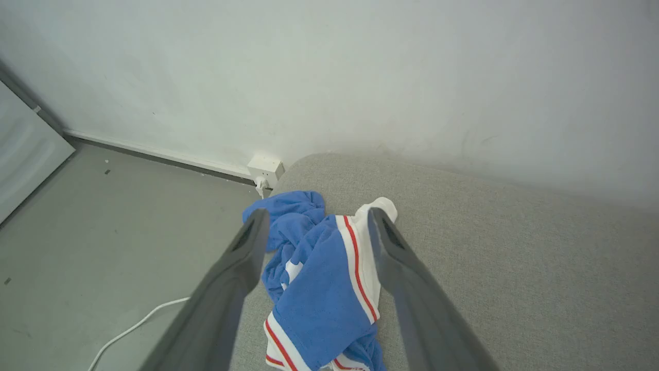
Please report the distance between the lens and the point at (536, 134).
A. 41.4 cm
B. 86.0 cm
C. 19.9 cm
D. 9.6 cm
A
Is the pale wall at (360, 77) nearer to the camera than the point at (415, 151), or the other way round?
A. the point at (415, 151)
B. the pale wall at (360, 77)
B
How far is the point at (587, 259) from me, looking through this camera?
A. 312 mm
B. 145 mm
A
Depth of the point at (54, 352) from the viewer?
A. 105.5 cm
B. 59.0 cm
B
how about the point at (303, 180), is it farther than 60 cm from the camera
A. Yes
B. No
B
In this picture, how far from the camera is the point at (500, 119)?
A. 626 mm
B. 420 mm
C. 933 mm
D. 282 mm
B
